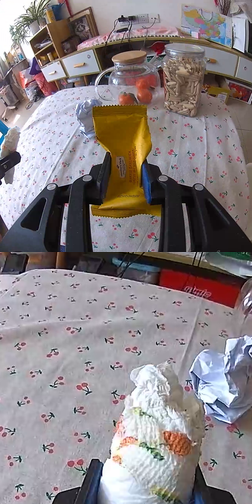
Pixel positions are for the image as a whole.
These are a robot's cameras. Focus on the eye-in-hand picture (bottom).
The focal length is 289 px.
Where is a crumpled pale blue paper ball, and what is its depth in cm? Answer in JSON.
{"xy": [227, 380], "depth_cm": 24.5}
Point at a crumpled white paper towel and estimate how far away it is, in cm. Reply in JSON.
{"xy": [150, 462], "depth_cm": 9.5}
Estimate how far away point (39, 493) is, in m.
0.216
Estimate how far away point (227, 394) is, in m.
0.251
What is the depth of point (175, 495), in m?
0.095
